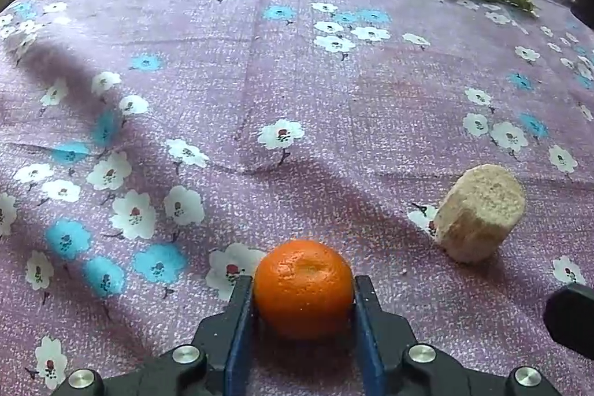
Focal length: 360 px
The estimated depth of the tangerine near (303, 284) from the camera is ten centimetres.
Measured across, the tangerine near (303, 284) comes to three centimetres.
